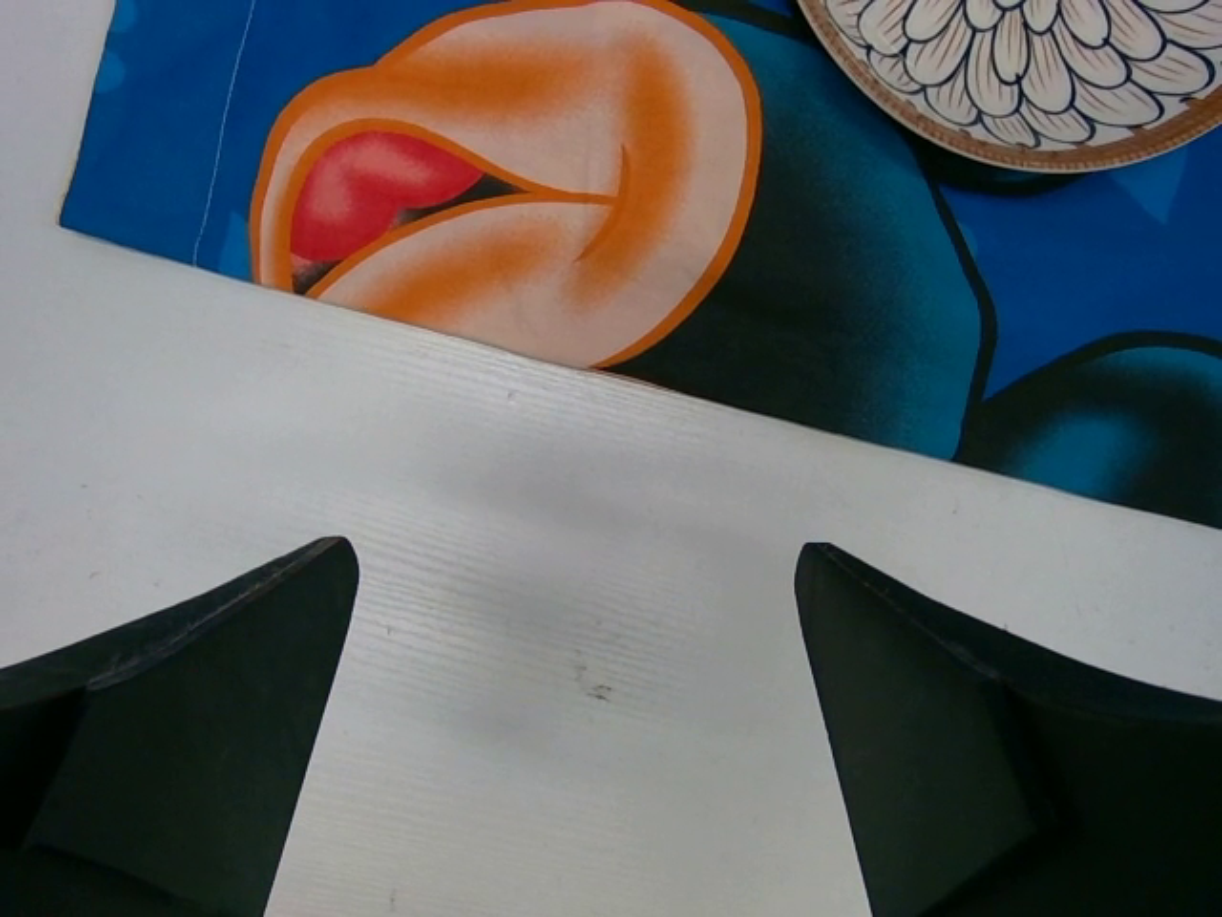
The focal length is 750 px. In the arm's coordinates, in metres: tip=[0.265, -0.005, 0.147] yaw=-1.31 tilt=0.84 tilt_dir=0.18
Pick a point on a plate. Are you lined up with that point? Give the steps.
Plate: pixel (1016, 85)
Spot straight below the gripper: (559, 499)
Offset right in the picture: about 0.167 m
Offset up in the picture: about 0.153 m
Picture right, in the arm's axes = (cos(yaw), sin(yaw)) = (cos(-1.31), sin(-1.31)) = (0.258, -0.966)
Picture up, in the arm's axes = (-sin(yaw), cos(yaw)) = (0.966, 0.258)
Move = offset right * picture right + offset up * picture up = 0.167 * (0.258, -0.966) + 0.153 * (0.966, 0.258) = (0.191, -0.122) m
Goal = tip + move = (0.265, -0.005) + (0.191, -0.122) = (0.456, -0.127) m
Length of the move = sqrt(0.191^2 + (-0.122)^2) = 0.227 m
Lined up (within 0.02 m)? 0.227 >= 0.02, so no
